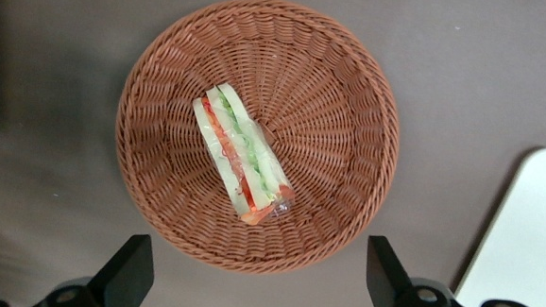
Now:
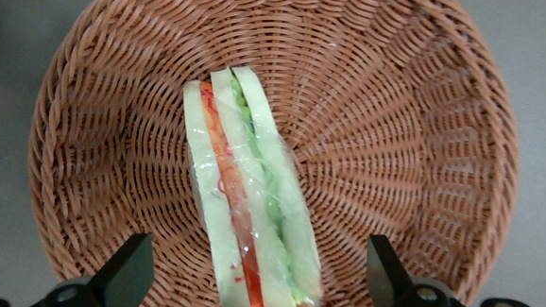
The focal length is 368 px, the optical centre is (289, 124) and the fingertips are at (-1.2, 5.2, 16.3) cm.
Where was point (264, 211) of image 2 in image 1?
[247, 160]
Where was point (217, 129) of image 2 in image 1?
[216, 124]
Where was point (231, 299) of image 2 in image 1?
[238, 203]
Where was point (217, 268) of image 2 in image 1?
[228, 191]
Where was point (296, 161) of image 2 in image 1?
[269, 131]
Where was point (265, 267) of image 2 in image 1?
[252, 185]
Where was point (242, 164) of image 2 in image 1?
[232, 139]
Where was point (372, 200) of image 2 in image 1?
[323, 144]
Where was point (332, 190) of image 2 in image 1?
[295, 143]
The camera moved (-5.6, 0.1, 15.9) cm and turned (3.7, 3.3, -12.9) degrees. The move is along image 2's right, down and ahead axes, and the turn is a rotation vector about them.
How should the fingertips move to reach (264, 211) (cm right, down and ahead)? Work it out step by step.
Same point in image 1: (247, 160)
Lens distortion: small
Corrected for the turn = (247, 160) rotated by (-3.7, -3.3, 12.9) degrees = (215, 172)
Shift in x = 215 − 264 = -49 px
Pixels from centre = 215 − 289 = -74 px
Depth = (focal length × move right − pixels from centre × move ahead) ÷ shift = (368 × (-5.6) − (-74) × 15.9) ÷ (-49) = (-2060.8 − (-1176.6)) ÷ (-49) = -884.2 ÷ (-49) = 18.0 cm
Right of the camera = (x − centre x) × depth ÷ focal length = (264 − 289) × 18.0 ÷ 368 = -1.2 cm
Down from the camera = (y − centre y) × depth ÷ focal length = (211 − 124) × 18.0 ÷ 368 = 4.3 cm
From the fingertips = (right, down, depth) − fingertips = (-1.2, 4.3, 18.0) − (-1.2, 5.2, 16.3) = (0.0, -0.9, 1.7) cm
Is that point where the fingertips would close? no
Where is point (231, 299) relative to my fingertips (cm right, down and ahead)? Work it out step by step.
Same point in image 1: (238, 203)
Lens distortion: small
Corrected for the turn = (238, 203) rotated by (-3.7, -3.3, 12.9) degrees = (196, 213)
Shift in y = 213 − 299 = -86 px
Pixels from centre = 213 − 124 = 89 px
Depth = (focal length × move down − pixels from centre × move ahead) ÷ shift = (368 × 0.1 − 89 × 15.9) ÷ (-86) = (36.8 − 1415.1) ÷ (-86) = -1378.3 ÷ (-86) = 16.0 cm
Right of the camera = (x − centre x) × depth ÷ focal length = (231 − 289) × 16.0 ÷ 368 = -2.5 cm
Down from the camera = (y − centre y) × depth ÷ focal length = (299 − 124) × 16.0 ÷ 368 = 7.6 cm
From the fingertips = (right, down, depth) − fingertips = (-2.5, 7.6, 16.0) − (-1.2, 5.2, 16.3) = (-1.3, 2.4, -0.3) cm
Is that point where the fingertips would close? no
